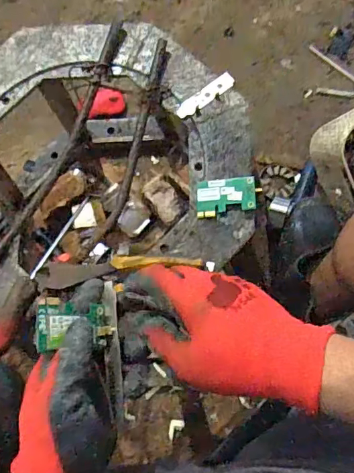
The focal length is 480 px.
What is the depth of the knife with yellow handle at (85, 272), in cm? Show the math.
Endpoints: (34, 278), (203, 264)
Real size ≈ 18.1 cm
Size in pixels = sqrt((203 - 34)^2 + (278 - 264)^2) = 170 px
Distance from the camera = focal length * real size / size in pixels = 480 * 18.1 / 170 = 51.1 cm
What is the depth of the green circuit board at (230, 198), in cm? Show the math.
Endpoints: (195, 200), (260, 191)
Real size ≈ 7.2 cm
Size in pixels = sqrt((260 - 195)^2 + (200 - 191)^2) = 66 px
Distance from the camera = focal length * real size / size in pixels = 480 * 7.2 / 66 = 52.4 cm
